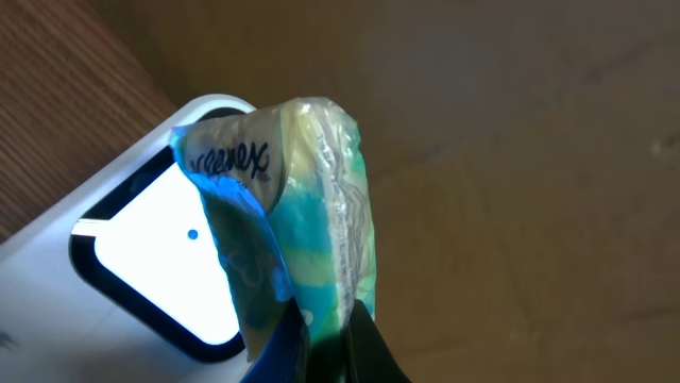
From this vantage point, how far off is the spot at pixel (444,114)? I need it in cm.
approx. 19.1 cm
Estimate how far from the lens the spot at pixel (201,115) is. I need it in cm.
approx. 13.4 cm
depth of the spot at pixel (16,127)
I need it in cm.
approx. 15.9 cm
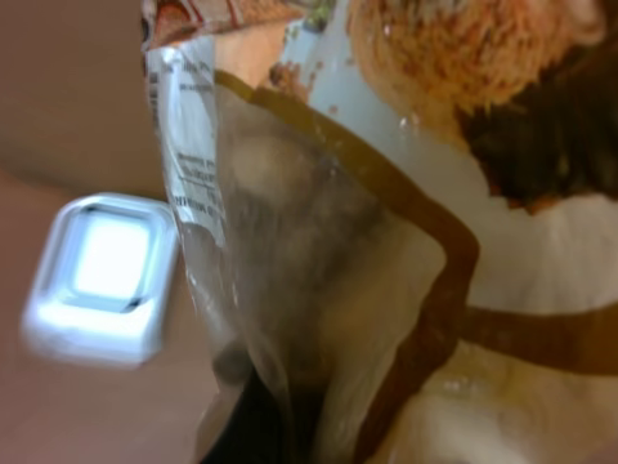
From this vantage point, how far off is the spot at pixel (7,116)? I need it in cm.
approx. 42.1 cm
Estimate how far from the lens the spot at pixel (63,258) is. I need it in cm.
approx. 34.9 cm
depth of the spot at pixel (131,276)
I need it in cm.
approx. 35.2 cm
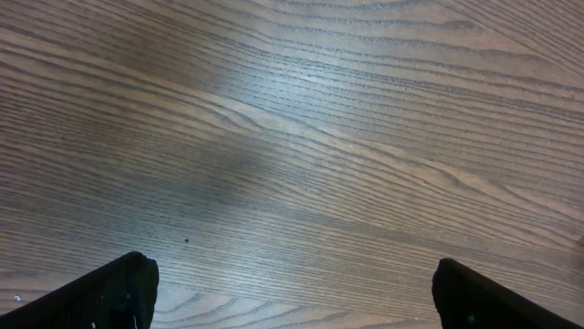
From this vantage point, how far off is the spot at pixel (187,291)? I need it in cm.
approx. 24.8 cm
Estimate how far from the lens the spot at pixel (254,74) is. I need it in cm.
approx. 21.7 cm
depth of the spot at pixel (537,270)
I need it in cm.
approx. 33.4 cm
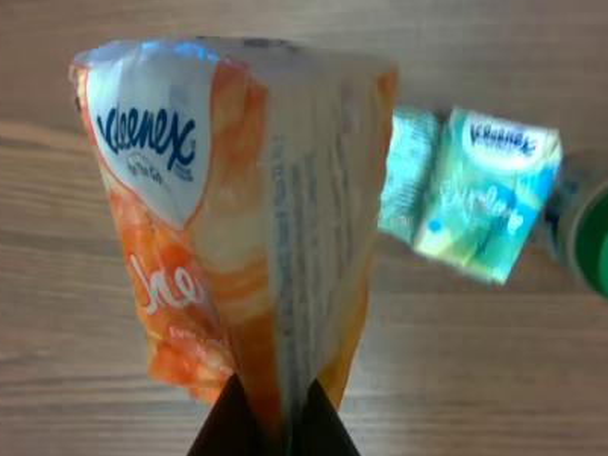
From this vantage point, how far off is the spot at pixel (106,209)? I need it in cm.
approx. 30.9 cm
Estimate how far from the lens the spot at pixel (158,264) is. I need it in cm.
approx. 8.8 cm
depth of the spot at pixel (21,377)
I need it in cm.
approx. 34.6 cm
